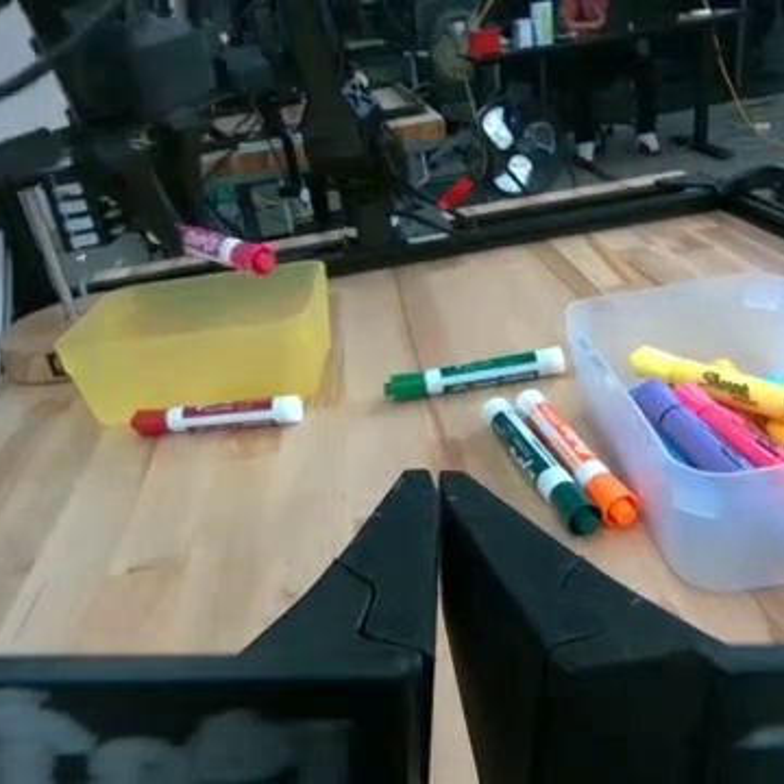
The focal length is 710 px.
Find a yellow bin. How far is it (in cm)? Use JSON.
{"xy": [212, 338], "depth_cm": 47.5}
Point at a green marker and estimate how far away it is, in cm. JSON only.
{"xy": [554, 482], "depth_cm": 34.6}
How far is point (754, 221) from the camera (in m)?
0.69
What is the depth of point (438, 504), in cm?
9.3
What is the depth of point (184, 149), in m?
0.41
